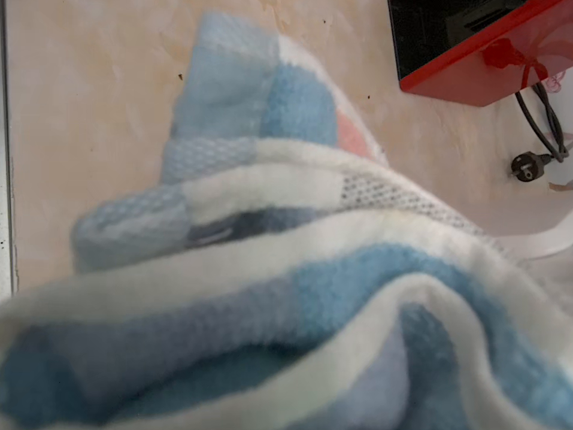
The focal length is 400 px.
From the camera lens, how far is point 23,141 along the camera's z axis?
0.215 metres

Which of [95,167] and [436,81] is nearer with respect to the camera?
[95,167]

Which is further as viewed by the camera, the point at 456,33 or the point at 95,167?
the point at 456,33

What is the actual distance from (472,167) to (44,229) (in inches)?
18.14

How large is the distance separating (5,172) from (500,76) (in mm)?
454

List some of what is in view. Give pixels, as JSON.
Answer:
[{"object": "blue-and-white towel", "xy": [282, 321]}]

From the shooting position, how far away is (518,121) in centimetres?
60.0

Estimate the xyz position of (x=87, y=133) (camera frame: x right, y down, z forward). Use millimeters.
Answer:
(-116, -44, 234)

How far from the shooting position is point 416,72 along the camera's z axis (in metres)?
0.413

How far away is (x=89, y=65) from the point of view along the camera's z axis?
0.789 ft

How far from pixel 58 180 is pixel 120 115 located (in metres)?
0.052

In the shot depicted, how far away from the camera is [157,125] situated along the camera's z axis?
0.260 metres

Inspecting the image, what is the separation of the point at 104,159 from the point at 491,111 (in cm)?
50.7

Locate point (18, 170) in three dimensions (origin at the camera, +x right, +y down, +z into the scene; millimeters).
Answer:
(-142, -21, 212)

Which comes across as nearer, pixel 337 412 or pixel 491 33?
pixel 337 412

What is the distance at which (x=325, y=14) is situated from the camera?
0.372 meters

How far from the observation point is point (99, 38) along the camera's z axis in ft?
0.808

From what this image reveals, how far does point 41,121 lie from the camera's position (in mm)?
221
